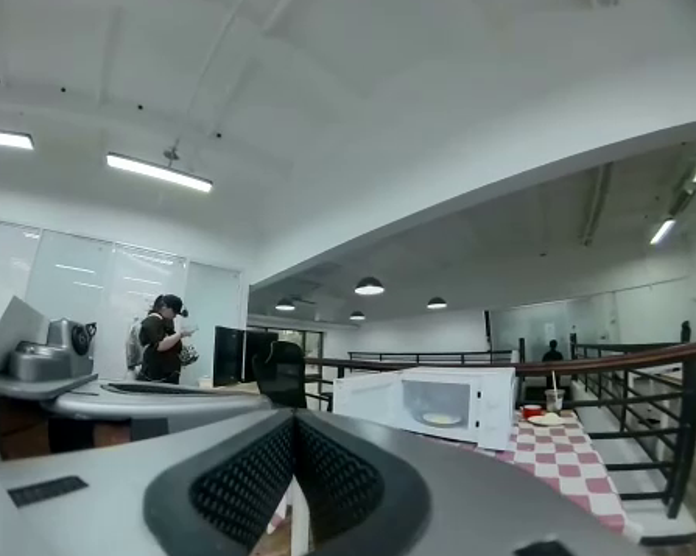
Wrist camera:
camera to the plate located at [438, 419] distance pls
Reply in plain English.
Answer: About 0.87 m from the camera.
camera to the surface at [246, 220] distance pls
Reply in plain English.
Answer: About 3.89 m from the camera.
camera to the surface at [274, 86] distance pls
Reply in plain English.
Answer: About 2.18 m from the camera.
camera to the surface at [319, 206] distance pls
Reply in plain English.
Answer: About 2.89 m from the camera.
camera to the surface at [120, 178] distance pls
Reply in plain English.
Answer: About 2.39 m from the camera.
camera to the surface at [432, 405] distance pls
Reply in plain English.
Answer: About 1.06 m from the camera.
Less than 2.2 m from the camera: is that where the surface at [182, 217] is? (yes/no)
Answer: No
What's the camera depth reading for the surface at [242, 111]? Reply in plain English.
Answer: That's 2.37 m.
